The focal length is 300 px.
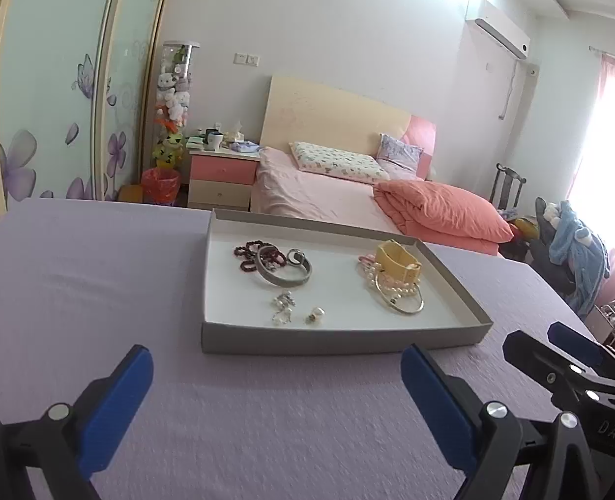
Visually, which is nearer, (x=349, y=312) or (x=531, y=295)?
(x=349, y=312)

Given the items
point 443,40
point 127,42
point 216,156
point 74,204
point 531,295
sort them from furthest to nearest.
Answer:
point 443,40 → point 216,156 → point 127,42 → point 531,295 → point 74,204

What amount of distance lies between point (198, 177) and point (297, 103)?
2.913 ft

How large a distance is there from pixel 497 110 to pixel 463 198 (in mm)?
1976

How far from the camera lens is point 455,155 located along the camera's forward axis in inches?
103.30

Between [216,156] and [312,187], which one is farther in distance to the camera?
[216,156]

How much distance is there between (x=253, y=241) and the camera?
1.243 feet

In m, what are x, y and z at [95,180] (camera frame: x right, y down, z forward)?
(-1.032, -0.360, 1.196)

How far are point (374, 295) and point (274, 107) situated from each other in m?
1.985

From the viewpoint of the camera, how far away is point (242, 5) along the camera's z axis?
5.196 feet

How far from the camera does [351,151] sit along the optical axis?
2298 mm

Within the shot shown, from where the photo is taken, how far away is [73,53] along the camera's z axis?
0.686m

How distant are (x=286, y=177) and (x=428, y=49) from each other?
1.803 meters

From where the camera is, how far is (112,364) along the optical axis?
18.3 cm

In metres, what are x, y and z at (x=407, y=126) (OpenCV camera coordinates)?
(0.861, -1.043, 2.305)

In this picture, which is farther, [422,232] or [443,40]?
[443,40]

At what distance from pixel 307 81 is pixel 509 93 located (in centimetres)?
226.3

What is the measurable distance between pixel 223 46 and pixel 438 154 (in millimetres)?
2060

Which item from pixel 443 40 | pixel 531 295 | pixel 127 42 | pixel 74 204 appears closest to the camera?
pixel 74 204

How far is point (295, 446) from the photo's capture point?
174 millimetres

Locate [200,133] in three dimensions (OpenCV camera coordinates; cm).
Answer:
(-76.5, -86.0, 199.9)

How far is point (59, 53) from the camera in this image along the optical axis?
23.21 inches

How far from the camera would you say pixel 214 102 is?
6.313ft
